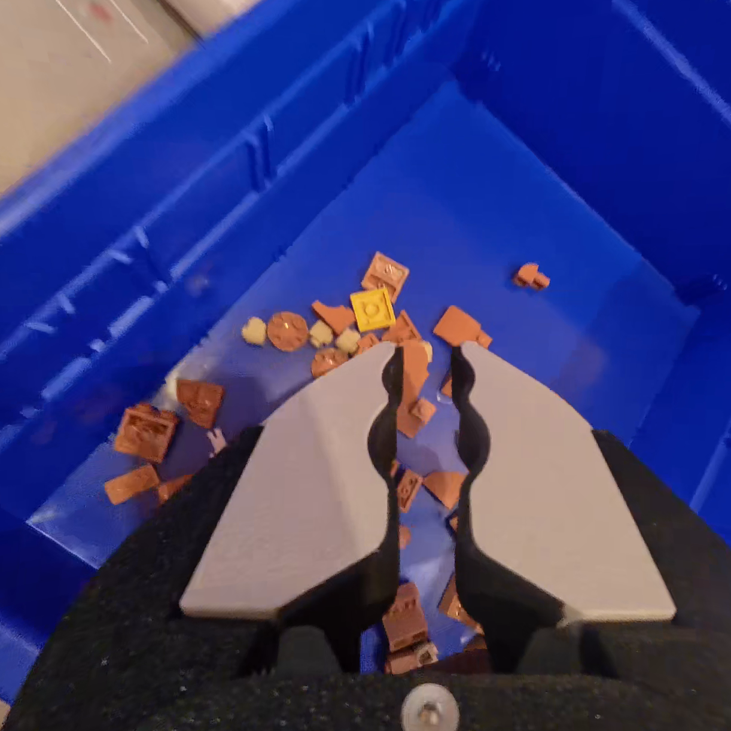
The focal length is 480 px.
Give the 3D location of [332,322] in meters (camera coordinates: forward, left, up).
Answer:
(0.200, 0.011, 0.017)

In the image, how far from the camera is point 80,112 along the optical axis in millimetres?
208

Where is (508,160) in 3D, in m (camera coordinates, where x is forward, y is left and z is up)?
(0.240, -0.074, 0.103)

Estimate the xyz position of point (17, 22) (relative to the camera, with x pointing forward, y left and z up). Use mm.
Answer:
(209, 129, 130)

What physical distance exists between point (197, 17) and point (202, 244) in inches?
4.73

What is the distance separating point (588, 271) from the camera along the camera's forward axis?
0.237 metres

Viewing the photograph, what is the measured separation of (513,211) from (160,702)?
9.22 inches

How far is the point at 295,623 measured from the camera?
6.4cm

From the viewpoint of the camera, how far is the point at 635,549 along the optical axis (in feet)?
0.216

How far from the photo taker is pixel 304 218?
0.206 m

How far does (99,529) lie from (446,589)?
0.131 meters

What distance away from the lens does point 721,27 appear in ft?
0.514

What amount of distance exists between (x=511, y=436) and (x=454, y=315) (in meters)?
0.130

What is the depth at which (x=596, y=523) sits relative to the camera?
70 millimetres

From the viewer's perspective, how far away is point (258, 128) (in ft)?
0.454

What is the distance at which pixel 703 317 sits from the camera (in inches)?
9.41
